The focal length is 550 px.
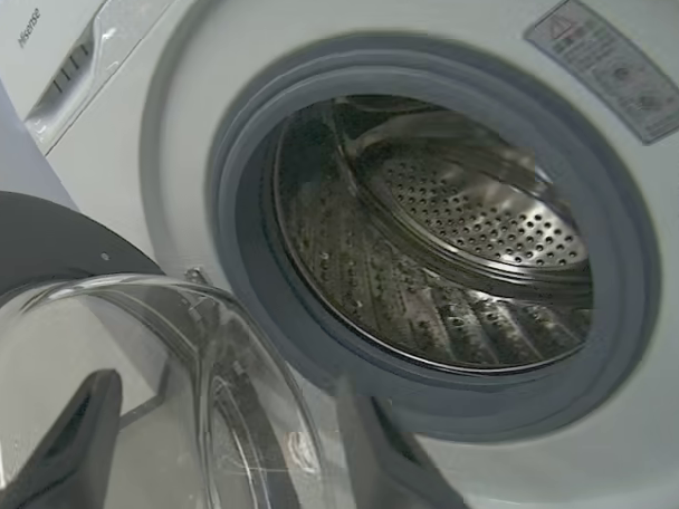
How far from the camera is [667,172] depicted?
0.985 ft

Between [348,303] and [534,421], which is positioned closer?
[534,421]

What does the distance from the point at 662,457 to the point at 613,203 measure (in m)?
0.19

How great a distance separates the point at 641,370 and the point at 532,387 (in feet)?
0.26

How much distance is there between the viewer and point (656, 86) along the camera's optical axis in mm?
281

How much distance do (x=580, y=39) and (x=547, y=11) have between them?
0.02 metres

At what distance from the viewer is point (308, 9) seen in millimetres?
327

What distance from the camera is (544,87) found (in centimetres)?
30.2

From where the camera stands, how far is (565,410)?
16.16 inches

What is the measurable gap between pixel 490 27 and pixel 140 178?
30.0 cm

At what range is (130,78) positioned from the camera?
0.41 meters

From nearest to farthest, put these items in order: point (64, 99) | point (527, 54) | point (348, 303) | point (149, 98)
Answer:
point (527, 54)
point (149, 98)
point (64, 99)
point (348, 303)

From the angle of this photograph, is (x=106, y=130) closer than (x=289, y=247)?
Yes

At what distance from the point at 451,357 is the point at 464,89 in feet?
0.98

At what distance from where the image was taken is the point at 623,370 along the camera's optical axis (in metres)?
0.37

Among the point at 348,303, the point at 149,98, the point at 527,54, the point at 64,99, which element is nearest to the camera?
the point at 527,54

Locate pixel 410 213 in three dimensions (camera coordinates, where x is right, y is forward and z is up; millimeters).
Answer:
(76, 665, 45)

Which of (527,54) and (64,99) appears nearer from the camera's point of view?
(527,54)

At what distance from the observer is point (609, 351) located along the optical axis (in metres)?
0.37

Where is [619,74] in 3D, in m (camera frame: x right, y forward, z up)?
(0.123, 0.285, 0.080)

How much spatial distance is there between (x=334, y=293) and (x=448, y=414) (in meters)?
0.16

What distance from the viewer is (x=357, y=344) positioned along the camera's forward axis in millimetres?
544

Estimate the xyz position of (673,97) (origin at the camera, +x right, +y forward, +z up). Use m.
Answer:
(0.143, 0.280, 0.068)
